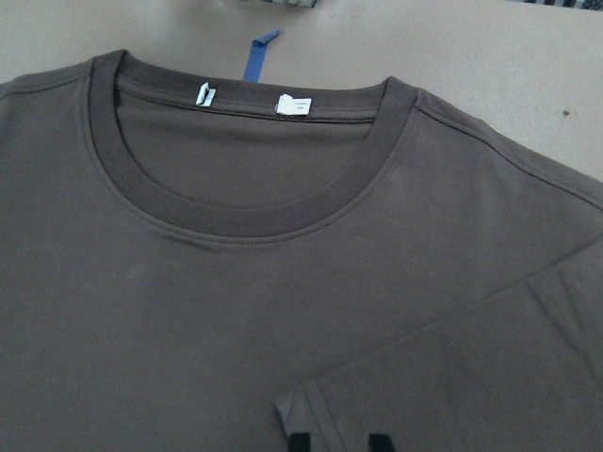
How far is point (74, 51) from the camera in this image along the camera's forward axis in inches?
11.17

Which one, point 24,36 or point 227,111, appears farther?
point 24,36

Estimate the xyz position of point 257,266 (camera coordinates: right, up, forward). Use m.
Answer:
(-0.024, -0.022, 0.229)

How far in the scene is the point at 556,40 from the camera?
0.877 feet

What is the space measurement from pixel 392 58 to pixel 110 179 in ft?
0.602

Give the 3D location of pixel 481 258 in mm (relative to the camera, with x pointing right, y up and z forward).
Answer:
(92, -17, 224)

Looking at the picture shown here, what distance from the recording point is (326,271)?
0.743 feet

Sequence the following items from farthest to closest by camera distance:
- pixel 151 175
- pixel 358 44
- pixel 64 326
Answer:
pixel 358 44 > pixel 151 175 > pixel 64 326

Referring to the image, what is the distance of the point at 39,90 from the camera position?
27.5cm

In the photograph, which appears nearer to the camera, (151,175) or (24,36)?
(151,175)

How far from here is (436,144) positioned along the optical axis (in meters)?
0.247

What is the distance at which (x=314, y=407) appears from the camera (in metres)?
0.204

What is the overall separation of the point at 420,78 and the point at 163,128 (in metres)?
0.158

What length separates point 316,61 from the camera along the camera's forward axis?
271mm

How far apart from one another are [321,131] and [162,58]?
4.54 inches

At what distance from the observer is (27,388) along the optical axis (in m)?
0.213

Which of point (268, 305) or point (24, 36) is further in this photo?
point (24, 36)

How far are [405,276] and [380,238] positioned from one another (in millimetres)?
24

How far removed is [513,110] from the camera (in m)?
0.253

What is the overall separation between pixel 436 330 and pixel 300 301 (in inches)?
2.69

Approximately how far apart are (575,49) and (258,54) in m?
0.194

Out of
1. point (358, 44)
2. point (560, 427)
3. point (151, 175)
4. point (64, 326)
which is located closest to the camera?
point (560, 427)

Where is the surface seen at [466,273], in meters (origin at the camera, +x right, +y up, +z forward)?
(0.084, -0.025, 0.222)
